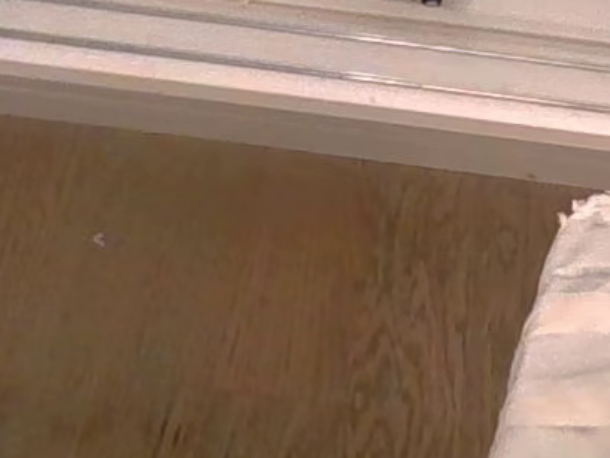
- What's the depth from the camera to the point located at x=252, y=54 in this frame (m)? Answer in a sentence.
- The distance between the camera and the point located at x=252, y=54 comes out to 0.830 m.
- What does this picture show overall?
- A close view of a brown wood-grain surface bordered by a pale, grooved ledge or frame, with light-coloured fabric at one side.
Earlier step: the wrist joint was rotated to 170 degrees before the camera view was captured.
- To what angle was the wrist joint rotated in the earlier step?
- 170 degrees
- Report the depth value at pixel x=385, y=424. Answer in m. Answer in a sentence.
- The scene depth at pixel x=385, y=424 is 0.728 m.
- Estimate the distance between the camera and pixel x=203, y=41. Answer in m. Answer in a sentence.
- From the viewpoint of this photo, pixel x=203, y=41 is 0.845 m away.
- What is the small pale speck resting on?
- The brown wood-grain surface
